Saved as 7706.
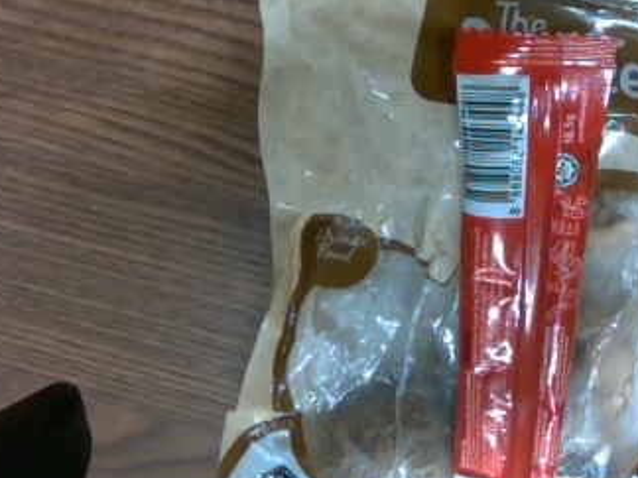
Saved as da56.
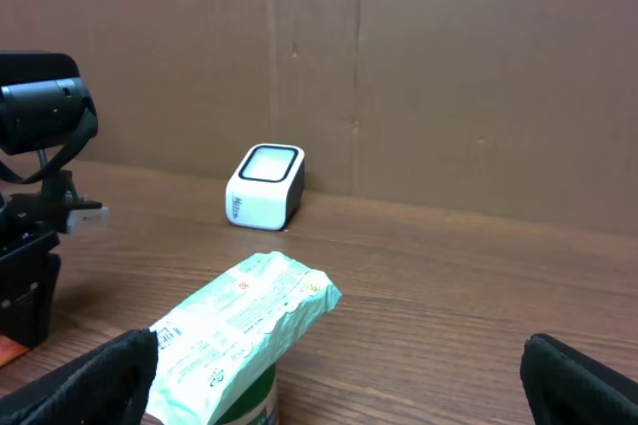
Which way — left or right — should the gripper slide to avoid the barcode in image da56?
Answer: Right.
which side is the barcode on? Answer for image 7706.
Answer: Right.
